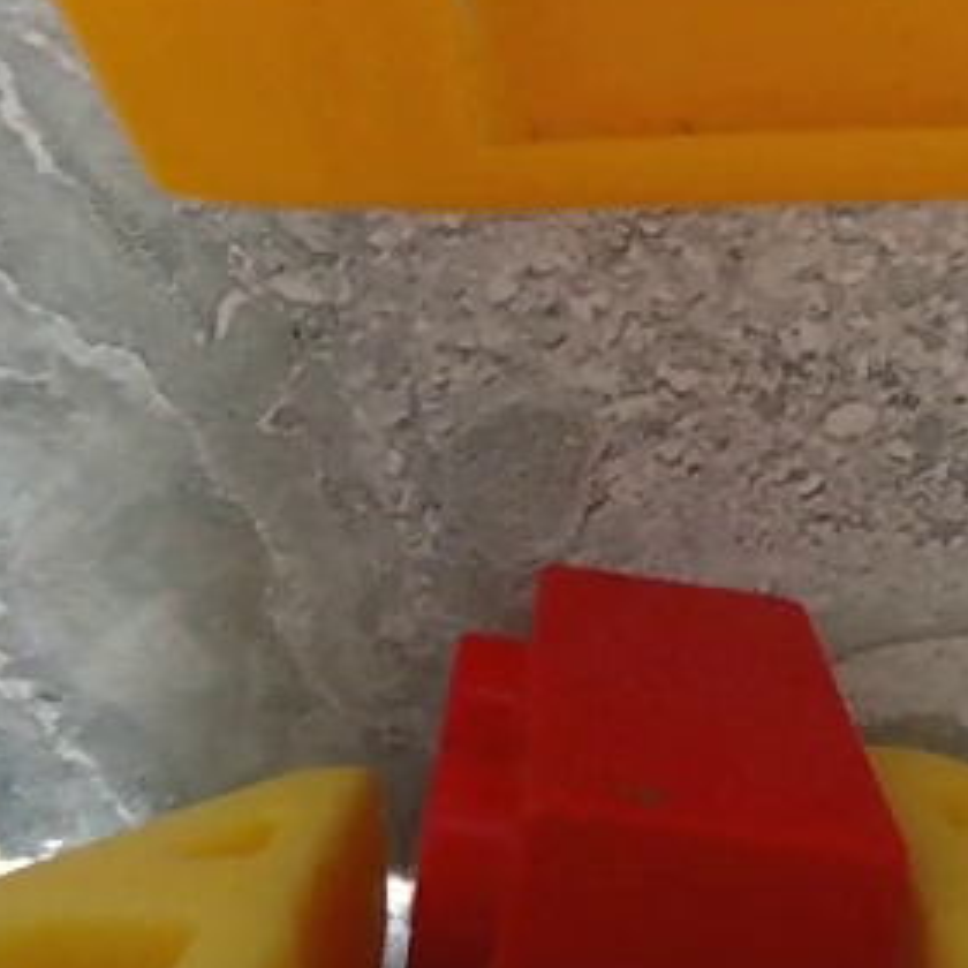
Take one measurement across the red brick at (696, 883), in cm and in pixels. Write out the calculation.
Real span ≈ 2.7 cm
Edges: (422, 845), (915, 914)
Apparent span = √((915 - 422)² + (914 - 845)²) = 498 px
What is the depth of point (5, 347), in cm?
9.1
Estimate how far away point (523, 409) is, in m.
0.093
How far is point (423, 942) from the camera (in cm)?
7.6
